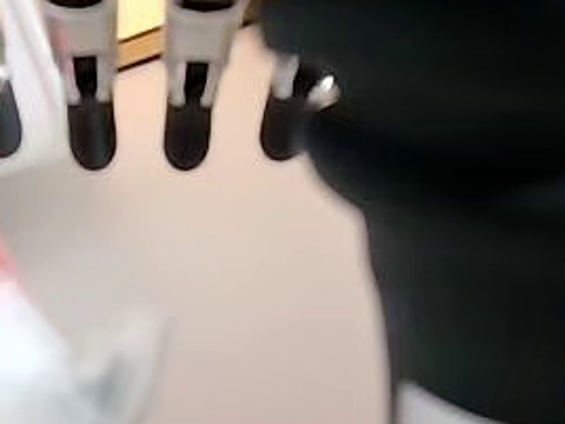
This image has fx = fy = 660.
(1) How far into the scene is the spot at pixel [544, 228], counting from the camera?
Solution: Roughly 0.060m.
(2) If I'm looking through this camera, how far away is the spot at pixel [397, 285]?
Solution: Roughly 0.069m.
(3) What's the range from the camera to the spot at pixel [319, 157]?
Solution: Roughly 0.071m.
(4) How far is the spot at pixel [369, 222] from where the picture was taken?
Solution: Roughly 0.068m.
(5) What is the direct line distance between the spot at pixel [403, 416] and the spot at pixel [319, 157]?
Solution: Roughly 0.031m.
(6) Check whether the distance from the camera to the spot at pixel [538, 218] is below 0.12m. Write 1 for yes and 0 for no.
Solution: 1
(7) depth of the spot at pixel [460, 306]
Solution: Roughly 0.066m.
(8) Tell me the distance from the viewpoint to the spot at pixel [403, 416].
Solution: Roughly 0.077m.
